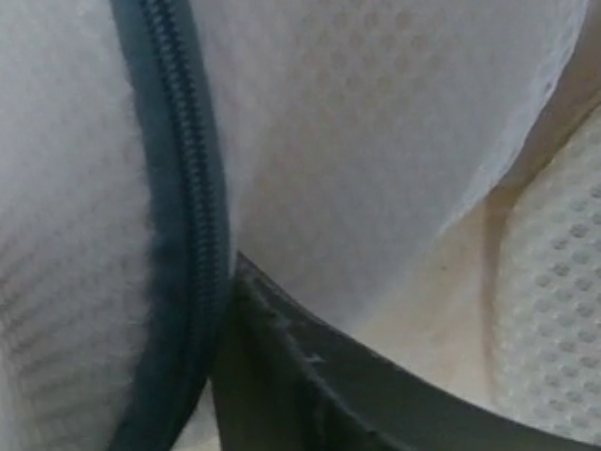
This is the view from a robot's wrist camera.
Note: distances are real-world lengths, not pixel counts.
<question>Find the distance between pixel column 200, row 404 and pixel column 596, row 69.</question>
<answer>0.124 metres</answer>
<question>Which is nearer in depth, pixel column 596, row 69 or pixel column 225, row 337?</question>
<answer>pixel column 225, row 337</answer>
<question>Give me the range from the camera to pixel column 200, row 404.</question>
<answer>0.132 metres</answer>
